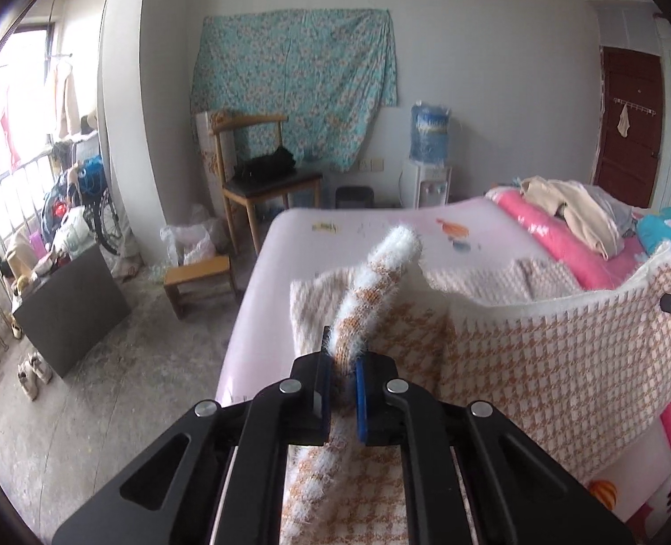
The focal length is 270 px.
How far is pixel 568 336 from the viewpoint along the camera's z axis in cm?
14.8

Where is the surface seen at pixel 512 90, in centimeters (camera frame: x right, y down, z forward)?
(134.6, -139.9, 141.4)

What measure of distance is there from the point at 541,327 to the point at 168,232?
1.467 meters

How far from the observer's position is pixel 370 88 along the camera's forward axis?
56.98 inches

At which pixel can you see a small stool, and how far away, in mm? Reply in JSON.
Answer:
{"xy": [200, 277], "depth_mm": 970}

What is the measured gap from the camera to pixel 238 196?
3.548 ft

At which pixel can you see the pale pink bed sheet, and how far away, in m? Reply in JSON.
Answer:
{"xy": [368, 216], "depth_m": 0.642}

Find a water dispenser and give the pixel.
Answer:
(427, 163)

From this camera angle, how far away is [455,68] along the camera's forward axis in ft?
4.451

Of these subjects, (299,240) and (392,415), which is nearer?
(392,415)

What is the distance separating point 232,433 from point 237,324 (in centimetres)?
32.6

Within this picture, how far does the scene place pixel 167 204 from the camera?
1.245 m

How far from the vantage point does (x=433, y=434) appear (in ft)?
0.194

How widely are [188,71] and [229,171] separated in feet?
2.853

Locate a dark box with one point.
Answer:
[71, 304]

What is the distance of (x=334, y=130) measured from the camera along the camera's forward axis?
1.600m

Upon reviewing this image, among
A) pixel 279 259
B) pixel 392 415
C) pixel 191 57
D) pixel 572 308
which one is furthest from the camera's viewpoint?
pixel 191 57

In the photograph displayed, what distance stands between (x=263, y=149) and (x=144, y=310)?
3.929 feet

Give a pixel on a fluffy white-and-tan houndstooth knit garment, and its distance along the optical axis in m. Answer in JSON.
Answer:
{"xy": [541, 348], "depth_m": 0.141}

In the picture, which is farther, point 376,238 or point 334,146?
point 334,146

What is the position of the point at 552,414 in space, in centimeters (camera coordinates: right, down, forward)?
(14.3, 9.5, 11.9)

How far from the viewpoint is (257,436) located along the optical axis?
5.7 centimetres

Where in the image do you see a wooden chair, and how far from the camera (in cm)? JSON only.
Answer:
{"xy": [259, 187], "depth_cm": 107.8}
